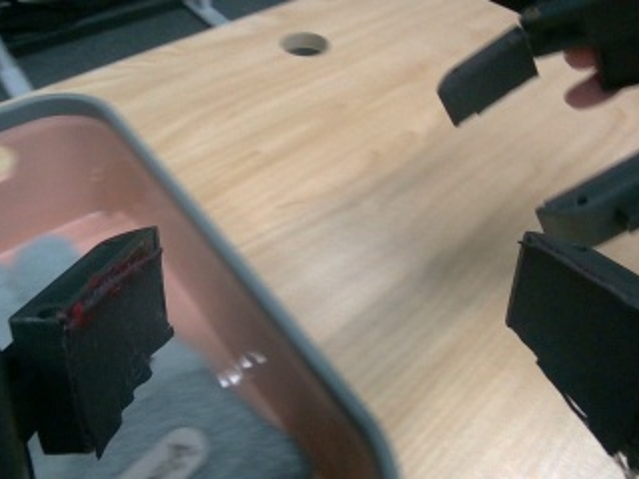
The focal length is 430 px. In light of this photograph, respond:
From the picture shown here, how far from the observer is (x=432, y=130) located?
371mm

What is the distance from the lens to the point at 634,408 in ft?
0.221

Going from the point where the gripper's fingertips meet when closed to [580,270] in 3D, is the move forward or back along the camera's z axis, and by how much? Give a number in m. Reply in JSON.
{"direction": "back", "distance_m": 0.035}

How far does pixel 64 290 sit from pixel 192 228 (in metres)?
0.116

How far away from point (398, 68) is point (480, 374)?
0.306 metres

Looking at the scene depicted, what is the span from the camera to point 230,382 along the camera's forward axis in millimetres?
222

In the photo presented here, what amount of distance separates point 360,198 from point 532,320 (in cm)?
23.3

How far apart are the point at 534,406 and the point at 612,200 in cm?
14.4

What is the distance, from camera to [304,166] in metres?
0.334

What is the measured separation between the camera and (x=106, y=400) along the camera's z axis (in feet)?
0.232

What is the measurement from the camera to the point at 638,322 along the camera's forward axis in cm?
6.6

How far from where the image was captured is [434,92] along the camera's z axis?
0.408 metres

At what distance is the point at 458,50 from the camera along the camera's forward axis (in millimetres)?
457

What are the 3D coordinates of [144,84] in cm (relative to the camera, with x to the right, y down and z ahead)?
(-16.1, -14.2, 38.7)

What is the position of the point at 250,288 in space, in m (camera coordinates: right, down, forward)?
(-0.026, 0.018, 0.161)

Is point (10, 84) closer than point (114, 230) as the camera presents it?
No

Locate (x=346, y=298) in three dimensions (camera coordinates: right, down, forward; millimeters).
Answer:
(16, 36, 264)

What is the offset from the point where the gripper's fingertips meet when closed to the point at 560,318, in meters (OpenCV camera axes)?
(0.040, 0.008, -0.031)

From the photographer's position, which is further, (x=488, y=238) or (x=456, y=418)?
(x=488, y=238)

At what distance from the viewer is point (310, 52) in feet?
1.450

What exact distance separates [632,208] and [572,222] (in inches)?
0.67

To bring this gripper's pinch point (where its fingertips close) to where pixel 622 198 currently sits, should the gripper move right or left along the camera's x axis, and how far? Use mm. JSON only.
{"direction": "right", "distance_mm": 85}

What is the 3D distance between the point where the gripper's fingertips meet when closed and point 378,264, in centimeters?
17.3

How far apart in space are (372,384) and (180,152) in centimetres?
22.5

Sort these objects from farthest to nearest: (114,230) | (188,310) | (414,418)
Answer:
(114,230)
(188,310)
(414,418)

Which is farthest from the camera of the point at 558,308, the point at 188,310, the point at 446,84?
the point at 188,310

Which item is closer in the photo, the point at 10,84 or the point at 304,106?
the point at 304,106
